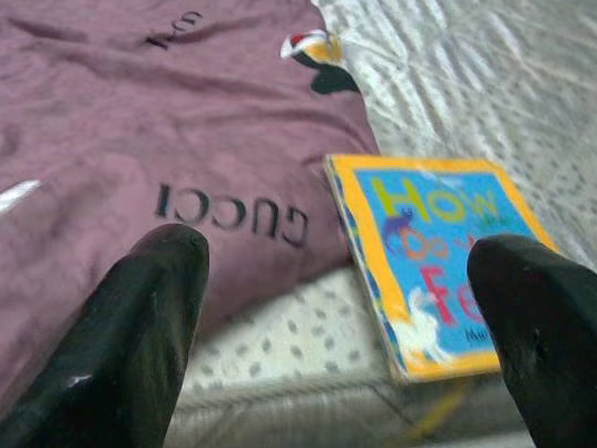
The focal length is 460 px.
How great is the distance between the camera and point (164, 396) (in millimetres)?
76

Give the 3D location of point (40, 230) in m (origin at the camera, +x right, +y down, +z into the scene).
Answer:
(-0.130, 0.003, 0.232)

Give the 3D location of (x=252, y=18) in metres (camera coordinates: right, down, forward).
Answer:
(-0.051, -0.227, 0.499)

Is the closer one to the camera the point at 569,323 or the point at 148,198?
the point at 569,323

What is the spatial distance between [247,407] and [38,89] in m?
0.337

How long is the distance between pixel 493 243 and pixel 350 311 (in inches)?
8.88

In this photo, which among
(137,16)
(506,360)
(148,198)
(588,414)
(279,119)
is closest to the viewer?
(588,414)

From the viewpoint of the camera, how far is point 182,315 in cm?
8.4

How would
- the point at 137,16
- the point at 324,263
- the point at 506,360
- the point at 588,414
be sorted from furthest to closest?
1. the point at 137,16
2. the point at 324,263
3. the point at 506,360
4. the point at 588,414

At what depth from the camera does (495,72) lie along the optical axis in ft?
1.655

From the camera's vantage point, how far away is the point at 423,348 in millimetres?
269

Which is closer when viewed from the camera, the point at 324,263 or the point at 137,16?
the point at 324,263

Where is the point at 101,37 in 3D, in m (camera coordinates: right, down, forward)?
(-0.195, -0.185, 0.453)

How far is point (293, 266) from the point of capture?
0.292 meters

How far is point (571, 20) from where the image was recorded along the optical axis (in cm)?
59.4

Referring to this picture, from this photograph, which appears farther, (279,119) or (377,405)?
(279,119)

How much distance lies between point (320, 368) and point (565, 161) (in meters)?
0.316

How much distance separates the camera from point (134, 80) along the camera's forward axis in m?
0.425

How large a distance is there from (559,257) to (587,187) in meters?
0.390

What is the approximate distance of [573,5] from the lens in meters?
0.626

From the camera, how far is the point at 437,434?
0.298 meters

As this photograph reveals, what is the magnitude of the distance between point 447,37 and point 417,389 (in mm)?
441

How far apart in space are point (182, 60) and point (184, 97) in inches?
2.29
